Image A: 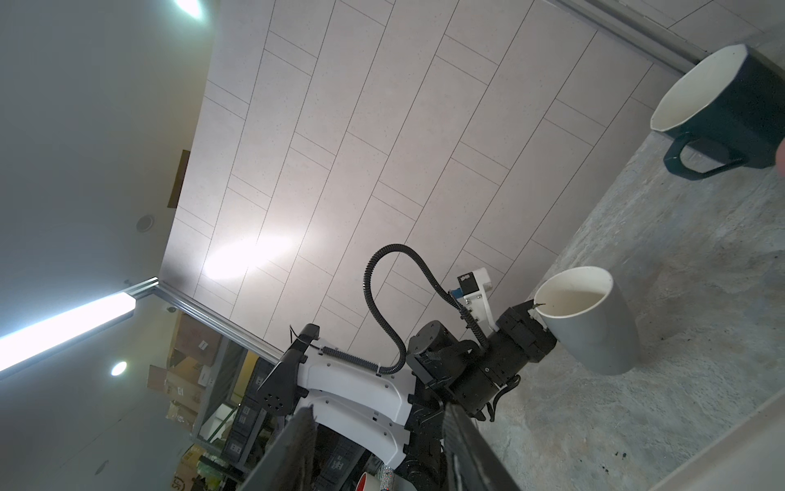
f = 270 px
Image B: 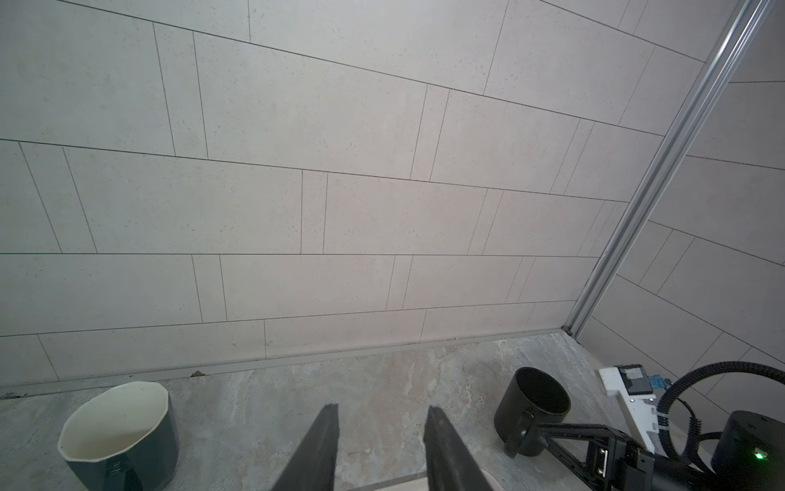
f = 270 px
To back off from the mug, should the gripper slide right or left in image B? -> left
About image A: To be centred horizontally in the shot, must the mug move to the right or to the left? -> left
